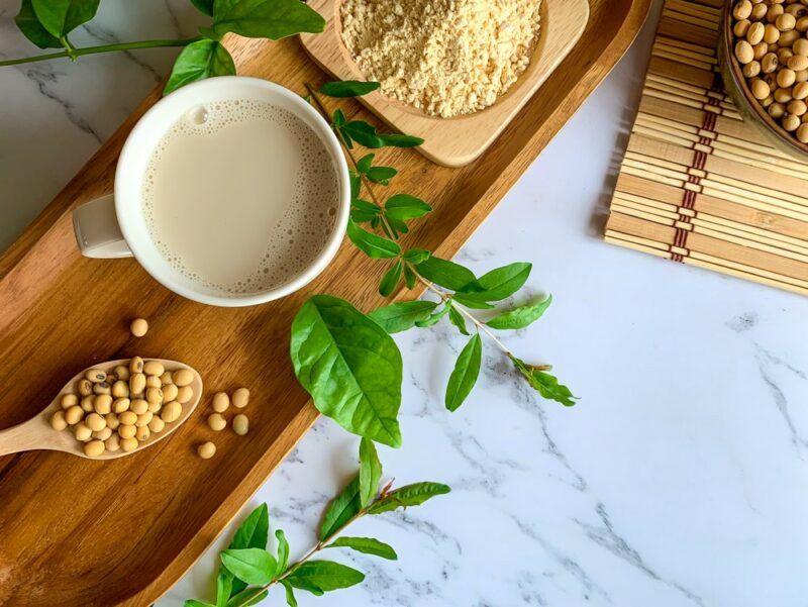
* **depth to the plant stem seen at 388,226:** 53.5 cm
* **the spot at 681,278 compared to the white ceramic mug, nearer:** The white ceramic mug
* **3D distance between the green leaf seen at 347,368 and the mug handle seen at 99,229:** 11.6 cm
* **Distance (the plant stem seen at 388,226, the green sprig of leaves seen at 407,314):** 4.2 cm
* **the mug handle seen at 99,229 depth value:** 48.1 cm
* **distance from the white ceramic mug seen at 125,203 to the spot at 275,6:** 9.8 cm
